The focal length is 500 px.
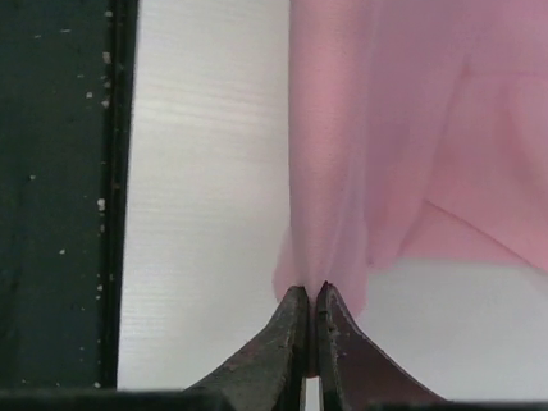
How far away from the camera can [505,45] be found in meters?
0.286

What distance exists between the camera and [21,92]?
0.901ft

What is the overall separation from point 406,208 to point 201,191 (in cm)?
11.6

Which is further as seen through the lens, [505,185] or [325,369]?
[505,185]

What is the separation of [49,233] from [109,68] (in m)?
0.093

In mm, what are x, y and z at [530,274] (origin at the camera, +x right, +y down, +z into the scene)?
(158, 43, 293)

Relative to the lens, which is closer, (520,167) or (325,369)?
(325,369)

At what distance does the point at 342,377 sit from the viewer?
0.267 ft

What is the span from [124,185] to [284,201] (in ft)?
0.286

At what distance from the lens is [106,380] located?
0.938 feet

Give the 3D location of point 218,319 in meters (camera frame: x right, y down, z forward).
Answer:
(-0.031, 0.065, 0.288)

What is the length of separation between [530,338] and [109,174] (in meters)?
0.268

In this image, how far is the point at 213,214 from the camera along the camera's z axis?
0.285 m

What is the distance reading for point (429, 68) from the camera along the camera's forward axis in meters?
0.281

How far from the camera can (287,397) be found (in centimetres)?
7.3

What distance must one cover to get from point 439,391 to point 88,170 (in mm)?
240

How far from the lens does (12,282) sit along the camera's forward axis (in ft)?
0.916

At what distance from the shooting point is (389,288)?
0.290 metres

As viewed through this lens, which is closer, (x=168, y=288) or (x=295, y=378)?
(x=295, y=378)

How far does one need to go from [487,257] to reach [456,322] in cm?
4.3

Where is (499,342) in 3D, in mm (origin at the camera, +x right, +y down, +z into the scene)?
(140, 85, 295)
